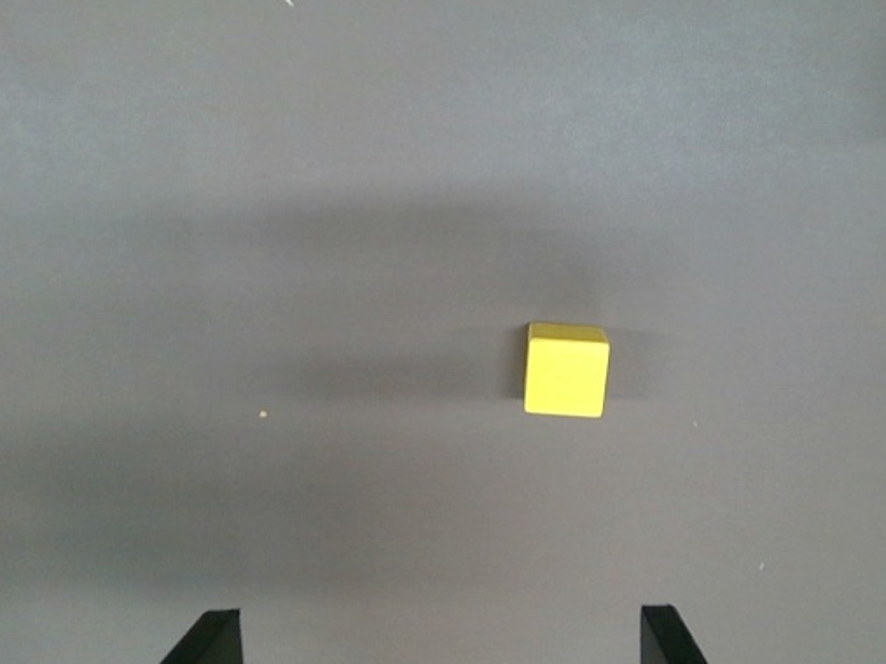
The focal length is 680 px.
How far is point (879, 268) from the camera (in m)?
0.441
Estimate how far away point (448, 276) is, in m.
0.461
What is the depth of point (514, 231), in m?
0.450
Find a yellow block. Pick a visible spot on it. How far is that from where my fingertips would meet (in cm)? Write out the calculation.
Where the fingertips would meet: pixel (442, 619), depth ≈ 16.4 cm
Yellow block: pixel (565, 369), depth ≈ 42.7 cm
Ahead = object depth - fingertip depth = 42.7 - 16.4 = 26.3 cm
Right of the fingertips ≈ 6.0 cm
Down from the fingertips ≈ -6.2 cm
Distance = sqrt(ahead^2 + right^2 + down^2) = sqrt(26.3^2 + 6.0^2 + (-6.2)^2) = 27.7 cm
